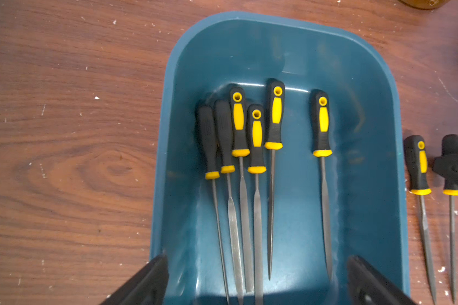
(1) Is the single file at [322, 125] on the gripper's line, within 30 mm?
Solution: no
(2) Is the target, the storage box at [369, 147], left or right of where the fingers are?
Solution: right
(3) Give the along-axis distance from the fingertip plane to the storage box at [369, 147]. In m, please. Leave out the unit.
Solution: 0.082
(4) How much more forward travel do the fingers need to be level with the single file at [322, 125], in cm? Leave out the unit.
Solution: 11.4
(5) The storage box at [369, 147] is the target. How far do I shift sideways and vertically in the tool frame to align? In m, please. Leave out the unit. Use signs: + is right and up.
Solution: [0.099, 0.021]
